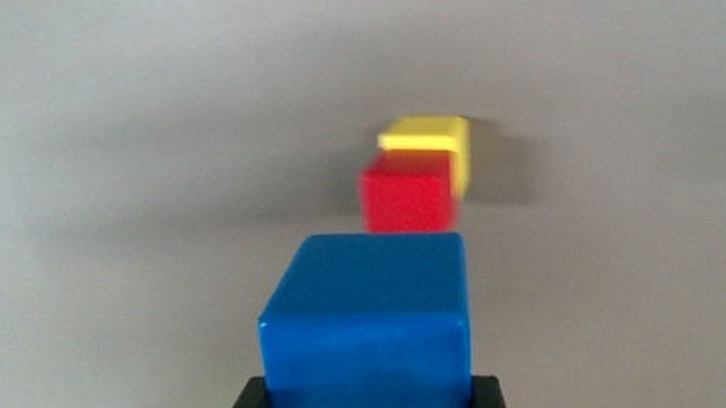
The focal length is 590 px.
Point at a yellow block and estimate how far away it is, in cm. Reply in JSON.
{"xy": [413, 132], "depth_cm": 39.7}
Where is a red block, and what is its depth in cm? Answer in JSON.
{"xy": [405, 187], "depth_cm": 35.5}
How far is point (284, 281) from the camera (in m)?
0.152
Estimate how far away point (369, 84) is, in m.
0.434
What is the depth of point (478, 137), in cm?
42.9
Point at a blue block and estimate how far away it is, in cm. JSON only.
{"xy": [366, 342], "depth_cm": 13.4}
